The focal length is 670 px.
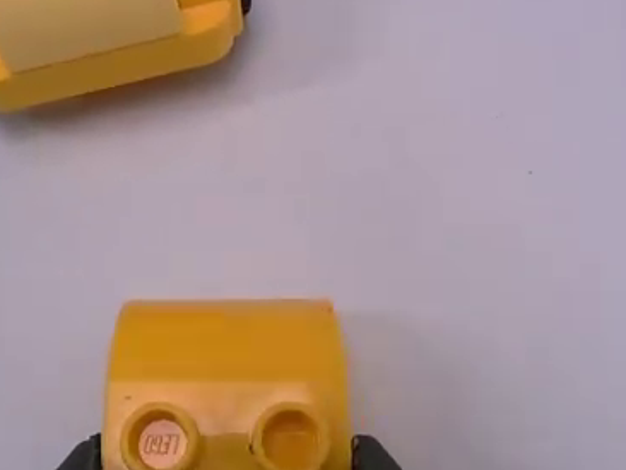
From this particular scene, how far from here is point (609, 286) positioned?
0.401 ft

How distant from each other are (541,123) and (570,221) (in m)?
0.02

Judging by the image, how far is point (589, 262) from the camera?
12.4cm

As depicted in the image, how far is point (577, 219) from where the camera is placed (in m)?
0.13

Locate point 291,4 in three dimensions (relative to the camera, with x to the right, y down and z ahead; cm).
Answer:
(-0.5, -5.0, 14.5)

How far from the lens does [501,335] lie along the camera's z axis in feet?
0.39

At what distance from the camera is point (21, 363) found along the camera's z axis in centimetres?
11.1

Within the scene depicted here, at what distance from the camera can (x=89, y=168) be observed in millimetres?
127

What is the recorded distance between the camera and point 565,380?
0.12 meters

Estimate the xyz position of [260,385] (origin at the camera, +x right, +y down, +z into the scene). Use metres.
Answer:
(-0.007, 0.019, 0.083)

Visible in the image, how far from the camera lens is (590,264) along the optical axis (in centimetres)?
12.4

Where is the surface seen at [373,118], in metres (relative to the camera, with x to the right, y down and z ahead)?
(0.012, -0.023, 0.134)

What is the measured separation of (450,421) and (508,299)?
2.4cm

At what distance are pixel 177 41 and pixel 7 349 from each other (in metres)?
0.06

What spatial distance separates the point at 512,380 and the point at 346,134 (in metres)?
0.05

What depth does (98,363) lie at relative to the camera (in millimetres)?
112

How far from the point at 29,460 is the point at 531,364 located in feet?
0.28

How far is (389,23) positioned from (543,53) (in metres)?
0.03

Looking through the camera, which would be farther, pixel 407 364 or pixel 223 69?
pixel 223 69

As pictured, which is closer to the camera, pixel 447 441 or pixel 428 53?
pixel 447 441
